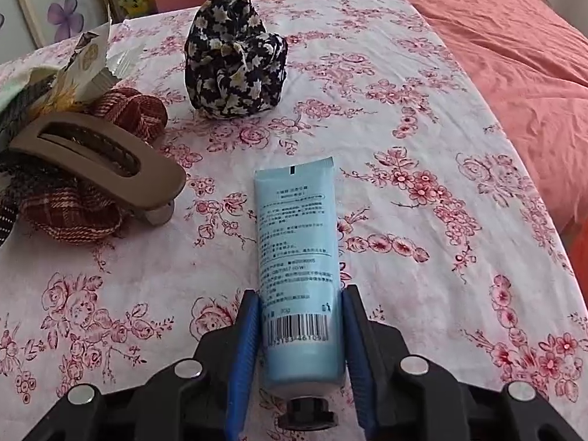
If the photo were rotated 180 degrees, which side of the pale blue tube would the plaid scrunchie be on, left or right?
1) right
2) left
1) right

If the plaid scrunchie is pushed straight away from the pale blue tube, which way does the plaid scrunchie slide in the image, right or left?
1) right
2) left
2) left

